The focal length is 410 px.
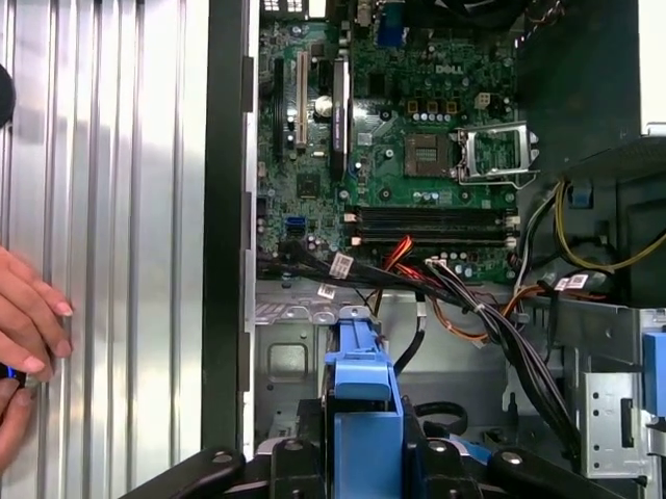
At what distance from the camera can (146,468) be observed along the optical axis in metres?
0.379

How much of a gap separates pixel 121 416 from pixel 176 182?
22.4 centimetres

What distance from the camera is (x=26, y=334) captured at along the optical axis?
1.132 feet

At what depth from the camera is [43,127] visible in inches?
15.20

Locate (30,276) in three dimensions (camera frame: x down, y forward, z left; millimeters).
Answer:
(20, 373, 274)

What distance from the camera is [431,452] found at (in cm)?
10.7

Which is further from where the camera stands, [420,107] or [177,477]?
[420,107]

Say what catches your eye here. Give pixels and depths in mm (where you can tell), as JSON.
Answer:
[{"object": "wires", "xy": [468, 303]}, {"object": "board", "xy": [396, 155], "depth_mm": 384}]

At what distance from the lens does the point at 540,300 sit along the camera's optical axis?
13.25 inches

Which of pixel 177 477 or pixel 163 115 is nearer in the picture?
pixel 177 477

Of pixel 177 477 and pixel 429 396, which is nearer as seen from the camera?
pixel 177 477

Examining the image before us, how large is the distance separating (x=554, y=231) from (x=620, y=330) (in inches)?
5.33

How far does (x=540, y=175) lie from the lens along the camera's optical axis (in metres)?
0.361

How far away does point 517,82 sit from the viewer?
0.395 metres

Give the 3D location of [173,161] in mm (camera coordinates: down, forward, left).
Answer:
(-88, 391, 150)

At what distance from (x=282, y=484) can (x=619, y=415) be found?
0.770 ft

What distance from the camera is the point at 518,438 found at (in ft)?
1.253

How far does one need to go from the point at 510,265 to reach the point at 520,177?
0.081 metres
